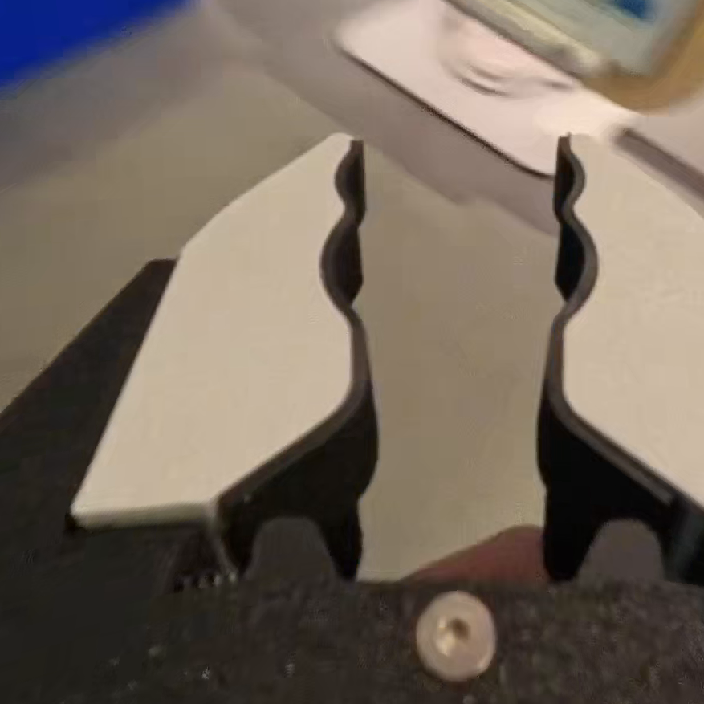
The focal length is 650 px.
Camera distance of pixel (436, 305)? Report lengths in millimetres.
That's 406 millimetres.

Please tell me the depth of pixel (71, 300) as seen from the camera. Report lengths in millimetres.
Somewhere near 409 millimetres.

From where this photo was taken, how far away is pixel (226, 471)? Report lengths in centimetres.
Maybe 7.3 centimetres.

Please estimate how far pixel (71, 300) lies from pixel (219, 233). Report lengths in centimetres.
Looks like 33.8 centimetres.

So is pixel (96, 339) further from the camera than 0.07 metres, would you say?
Yep

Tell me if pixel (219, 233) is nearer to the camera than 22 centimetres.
Yep

